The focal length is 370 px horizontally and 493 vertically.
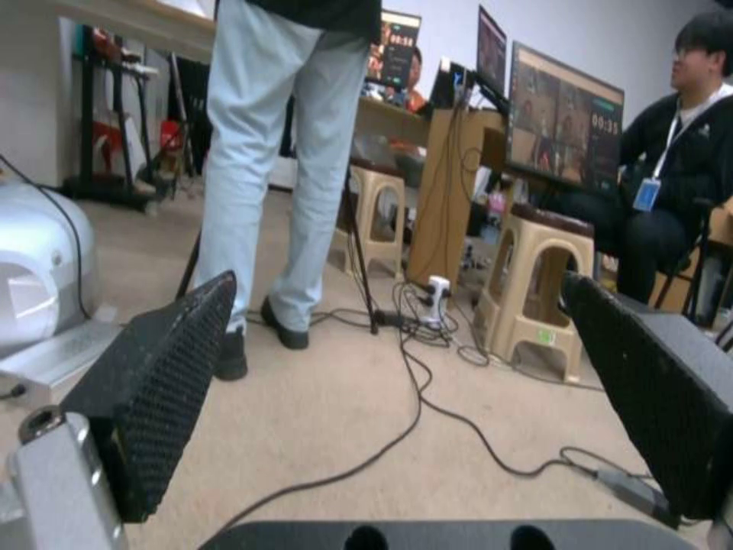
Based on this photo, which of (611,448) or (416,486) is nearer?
(416,486)

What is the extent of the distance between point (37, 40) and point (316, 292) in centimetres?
135.9

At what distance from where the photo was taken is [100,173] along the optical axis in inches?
65.00

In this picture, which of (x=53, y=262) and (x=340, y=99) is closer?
(x=53, y=262)

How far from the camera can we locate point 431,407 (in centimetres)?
103.6

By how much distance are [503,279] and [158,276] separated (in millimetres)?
1305

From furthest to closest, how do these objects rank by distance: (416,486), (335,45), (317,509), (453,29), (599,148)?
1. (453,29)
2. (599,148)
3. (335,45)
4. (416,486)
5. (317,509)

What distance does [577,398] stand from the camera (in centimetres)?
129.2

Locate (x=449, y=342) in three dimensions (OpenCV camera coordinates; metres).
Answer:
(0.312, 0.194, 1.428)

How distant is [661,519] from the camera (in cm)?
87.5

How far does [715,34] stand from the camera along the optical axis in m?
1.53

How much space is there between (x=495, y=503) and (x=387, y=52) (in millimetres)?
1896

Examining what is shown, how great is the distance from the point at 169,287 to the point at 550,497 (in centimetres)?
114.6

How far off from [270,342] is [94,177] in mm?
1157

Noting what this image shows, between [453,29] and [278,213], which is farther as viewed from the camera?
[453,29]

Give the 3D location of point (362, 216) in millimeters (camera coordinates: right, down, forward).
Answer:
(-27, -209, 1779)

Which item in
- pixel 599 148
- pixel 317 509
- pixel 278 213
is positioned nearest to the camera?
pixel 317 509

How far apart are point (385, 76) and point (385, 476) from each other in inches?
71.45

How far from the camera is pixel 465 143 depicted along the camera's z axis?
5.460 ft

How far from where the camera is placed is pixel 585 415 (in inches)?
47.31

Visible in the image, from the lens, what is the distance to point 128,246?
134.7cm

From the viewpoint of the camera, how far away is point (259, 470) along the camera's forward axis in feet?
2.26

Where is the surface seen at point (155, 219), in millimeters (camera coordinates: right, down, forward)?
(-949, -186, 1650)
